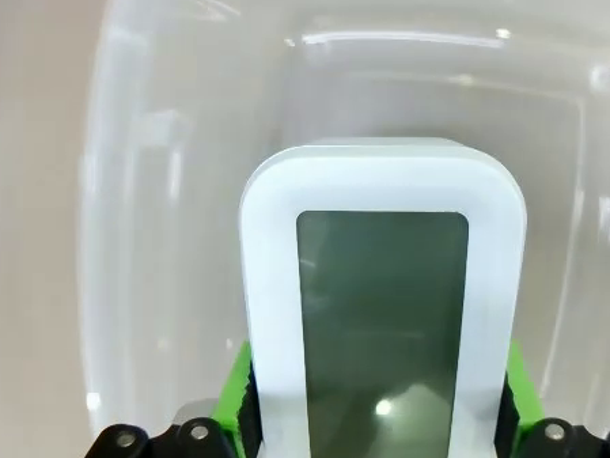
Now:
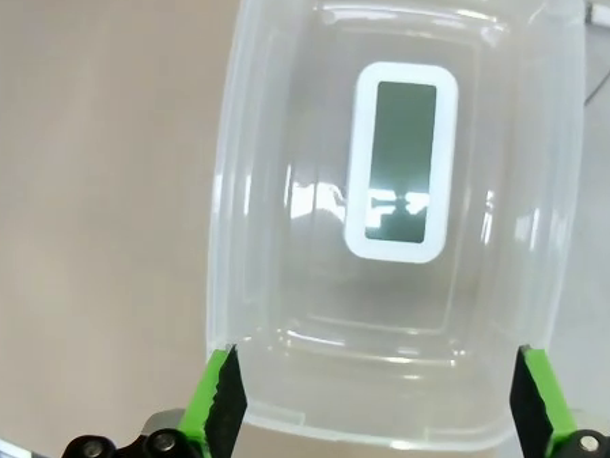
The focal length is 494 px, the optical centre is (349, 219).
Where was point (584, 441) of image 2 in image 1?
on the gripper
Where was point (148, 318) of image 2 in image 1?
out of view
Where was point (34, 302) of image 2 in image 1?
out of view
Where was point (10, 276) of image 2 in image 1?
out of view
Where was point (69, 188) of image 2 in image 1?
out of view
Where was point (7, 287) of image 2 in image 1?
out of view
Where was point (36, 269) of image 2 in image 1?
out of view
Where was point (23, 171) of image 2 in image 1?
out of view
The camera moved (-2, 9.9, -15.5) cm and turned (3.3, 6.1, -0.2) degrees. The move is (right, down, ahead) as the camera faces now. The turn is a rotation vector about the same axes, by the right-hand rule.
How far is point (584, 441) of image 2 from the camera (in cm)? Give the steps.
Same point in image 1: it moves with the camera, so can't triangulate
Estimated depth ≈ 8.8 cm
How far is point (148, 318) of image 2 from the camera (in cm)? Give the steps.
Same point in image 1: out of view, so can't triangulate
Estimated depth ≈ 40.6 cm
